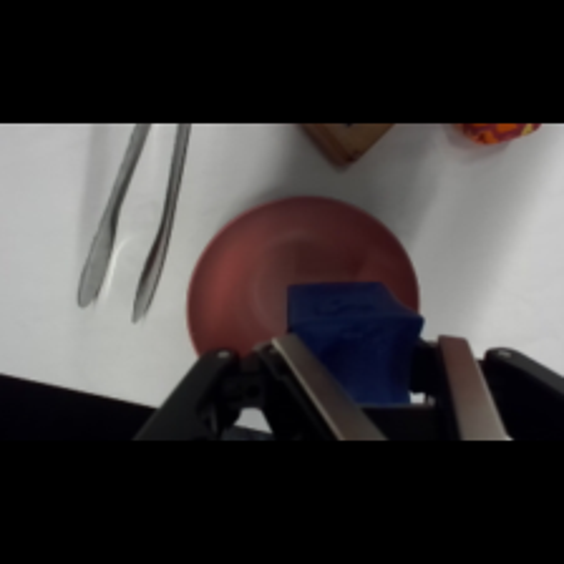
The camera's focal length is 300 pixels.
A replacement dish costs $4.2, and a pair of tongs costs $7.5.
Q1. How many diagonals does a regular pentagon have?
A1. Five

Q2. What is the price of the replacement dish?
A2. $4.2

Q3. Give the 3D distance separating pixel (84, 341) and the table seen at (479, 240). In millimeters, please.
A3. Best guess: 380 mm.

Q4. Work out how far the cube seen at (351, 338) is from the bowl seen at (245, 283). In millimeters, please.
A4. That's roughly 161 mm.

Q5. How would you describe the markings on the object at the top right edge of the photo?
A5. Mottled orange, red and yellow

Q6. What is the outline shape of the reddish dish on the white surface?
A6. Round

Q7. Guess how far the table seen at (479, 240) is from the lens. In millimeters, please.
A7. It's roughly 276 mm from the lens.

Q8. How much larger is the depth of the bowl seen at (245, 283) than that of the cube seen at (351, 338)? In millimeters, please.
A8. Depth difference is 147 mm.

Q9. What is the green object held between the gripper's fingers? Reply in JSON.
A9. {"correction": "The object between the gripper's fingers is blue, not green", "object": "blue block"}

